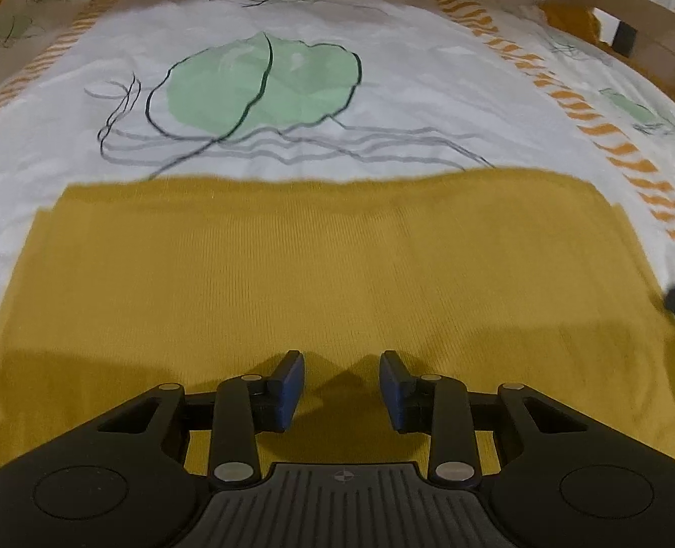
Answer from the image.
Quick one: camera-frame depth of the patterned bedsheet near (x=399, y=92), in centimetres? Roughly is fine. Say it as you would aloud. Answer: Thirty-five centimetres
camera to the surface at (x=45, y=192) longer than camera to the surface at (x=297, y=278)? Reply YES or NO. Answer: YES
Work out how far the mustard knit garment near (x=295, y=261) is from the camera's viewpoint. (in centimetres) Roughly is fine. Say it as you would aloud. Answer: Twenty centimetres
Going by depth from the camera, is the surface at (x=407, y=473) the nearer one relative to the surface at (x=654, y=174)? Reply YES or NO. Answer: YES
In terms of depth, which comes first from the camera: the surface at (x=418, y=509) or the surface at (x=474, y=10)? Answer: The surface at (x=418, y=509)
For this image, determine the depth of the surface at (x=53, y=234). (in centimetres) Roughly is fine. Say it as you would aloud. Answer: Twenty centimetres
